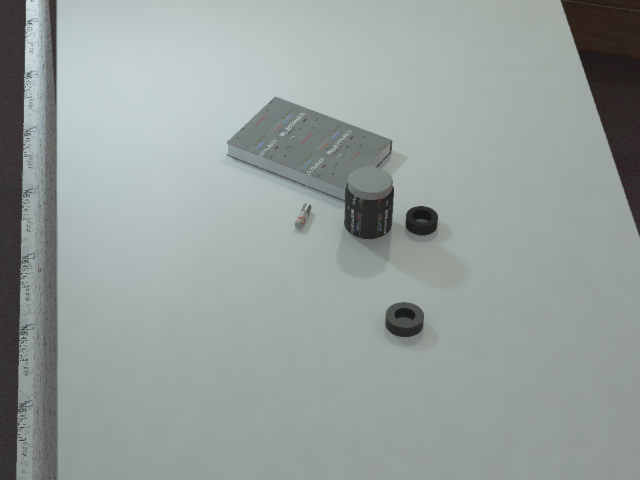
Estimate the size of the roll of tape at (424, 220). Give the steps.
Real span ≈ 5.0 cm
Opposite edges: (406, 220), (437, 220)
Span in the image = 437 - 406 = 31 px
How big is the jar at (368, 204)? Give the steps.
Real span ≈ 11.2 cm
Opposite edges: (367, 238), (370, 167)
Span in the image = √((370 - 367)² + (238 - 167)²) = 71 px
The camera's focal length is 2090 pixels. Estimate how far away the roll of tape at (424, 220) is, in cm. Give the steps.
Distance from the camera = focal length × real span / span in the image = 2090 × 5.0 / 31 = 337.1 cm
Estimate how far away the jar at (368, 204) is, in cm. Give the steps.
Distance from the camera = focal length × real span / span in the image = 2090 × 11.2 / 71 = 329.7 cm
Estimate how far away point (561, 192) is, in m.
3.42
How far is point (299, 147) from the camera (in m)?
3.45
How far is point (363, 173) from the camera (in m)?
3.29
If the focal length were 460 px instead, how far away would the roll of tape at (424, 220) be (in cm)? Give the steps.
Distance from the camera = focal length × real span / span in the image = 460 × 5.0 / 31 = 74.2 cm
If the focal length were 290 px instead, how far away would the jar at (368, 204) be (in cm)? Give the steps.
Distance from the camera = focal length × real span / span in the image = 290 × 11.2 / 71 = 45.7 cm
